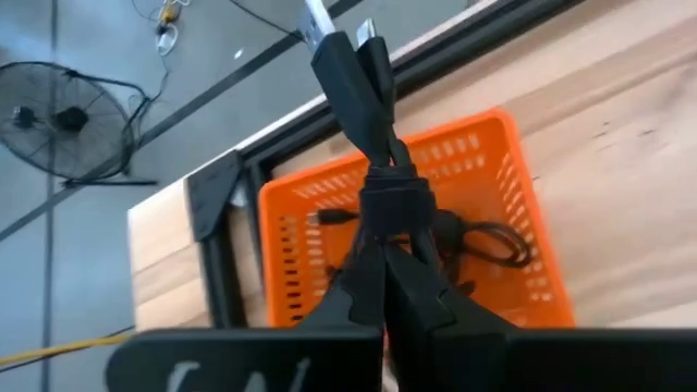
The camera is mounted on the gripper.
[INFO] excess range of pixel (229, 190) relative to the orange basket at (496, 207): 7.2 centimetres
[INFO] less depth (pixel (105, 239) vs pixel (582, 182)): Pixel (582, 182)
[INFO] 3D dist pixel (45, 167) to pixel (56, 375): 106.4 centimetres
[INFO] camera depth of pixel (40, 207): 207.5 centimetres
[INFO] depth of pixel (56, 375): 172.8 centimetres
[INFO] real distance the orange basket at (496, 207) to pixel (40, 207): 268.4 centimetres
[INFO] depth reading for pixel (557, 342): 3.5 centimetres
